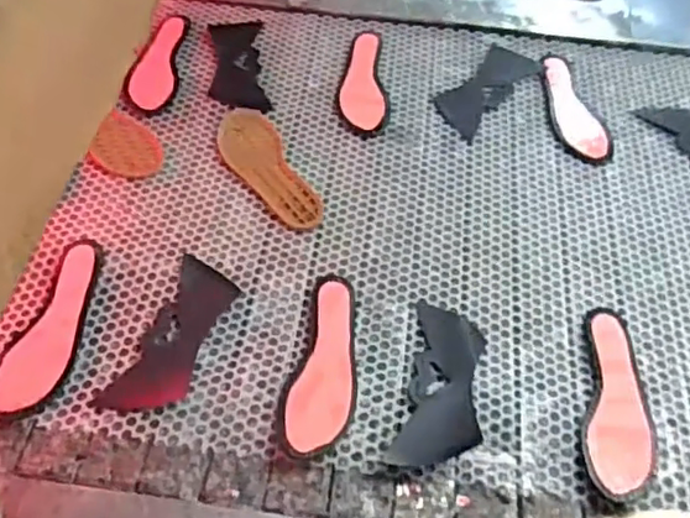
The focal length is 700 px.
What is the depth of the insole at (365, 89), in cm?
111.0
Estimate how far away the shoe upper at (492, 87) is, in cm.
112.0
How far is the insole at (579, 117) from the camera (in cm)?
110.6
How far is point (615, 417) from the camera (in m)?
0.79
